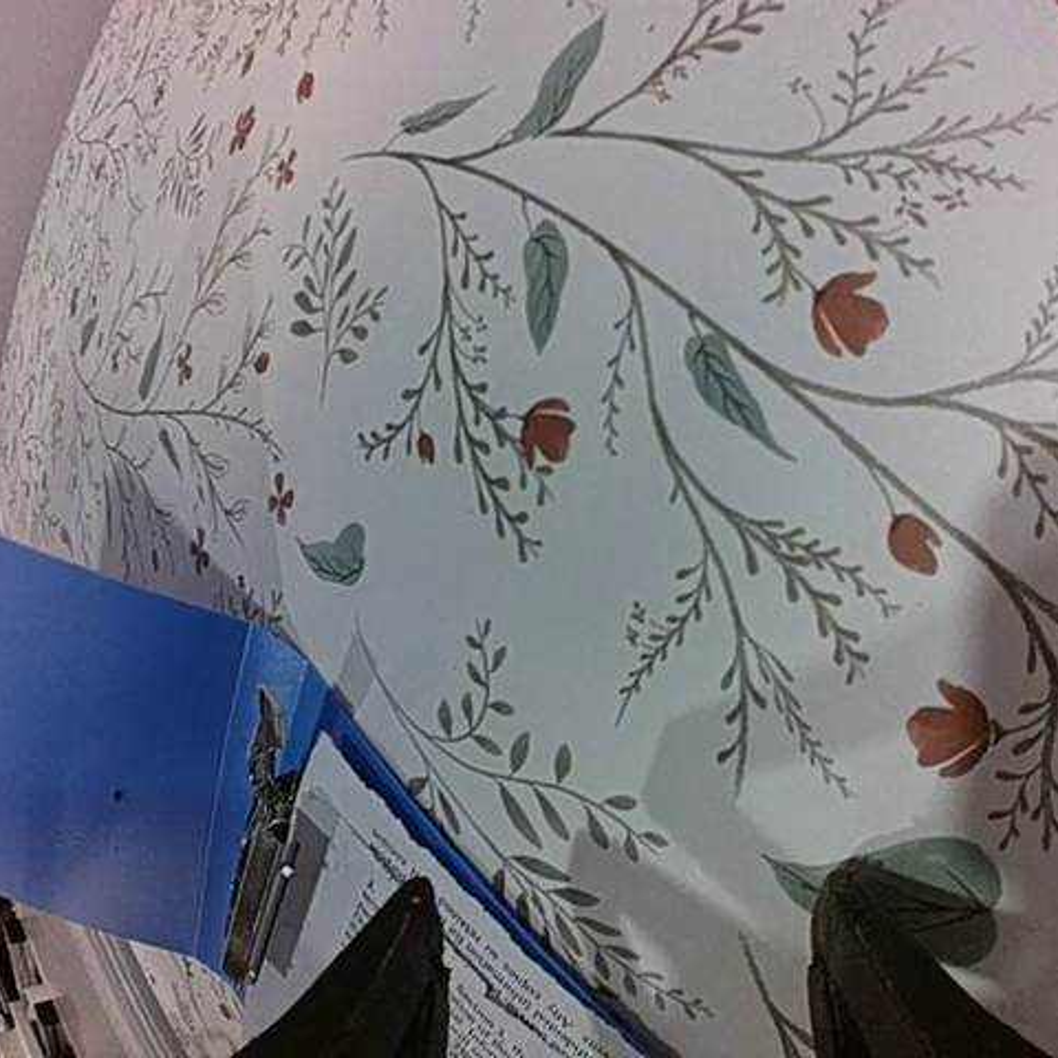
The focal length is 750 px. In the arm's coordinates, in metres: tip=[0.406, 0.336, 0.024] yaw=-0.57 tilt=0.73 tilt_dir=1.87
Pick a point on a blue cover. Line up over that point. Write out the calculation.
Blue cover: pixel (65, 748)
Going straight down, the gripper lands at: (693, 866)
Gap right in the picture: about -0.177 m
Gap up in the picture: about -0.006 m, ignoring height (the point only appears above the landing spot because of the viewpoint)
Picture right, in the arm's axes = (cos(yaw), sin(yaw)) = (cos(-0.57), sin(-0.57)) = (0.842, -0.540)
Picture up, in the arm's axes = (-sin(yaw), cos(yaw)) = (0.540, 0.842)
Move = gap right * picture right + gap up * picture up = -0.177 * (0.842, -0.540) + (-0.006) * (0.540, 0.842) = (-0.152, 0.091) m
New position = tip + move = (0.406, 0.336) + (-0.152, 0.091) = (0.254, 0.427) m
Distance to move = sqrt((-0.152)^2 + 0.091^2) = 0.177 m
Lined up to begin with (within 0.02 m)? 0.177 >= 0.02, so no
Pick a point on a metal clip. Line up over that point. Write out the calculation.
Metal clip: pixel (263, 847)
Going straight down, the gripper lands at: (693, 866)
Gap right in the picture: about -0.119 m
Gap up in the picture: about -0.026 m, ignoring height (the point only appears above the landing spot because of the viewpoint)
Picture right, in the arm's axes = (cos(yaw), sin(yaw)) = (cos(-0.57), sin(-0.57)) = (0.842, -0.540)
Picture up, in the arm's axes = (-sin(yaw), cos(yaw)) = (0.540, 0.842)
Move = gap right * picture right + gap up * picture up = -0.119 * (0.842, -0.540) + (-0.026) * (0.540, 0.842) = (-0.114, 0.042) m
New position = tip + move = (0.406, 0.336) + (-0.114, 0.042) = (0.292, 0.378) m
Distance to move = sqrt((-0.114)^2 + 0.042^2) = 0.121 m
Lined up to begin with (within 0.02 m)? 0.121 >= 0.02, so no
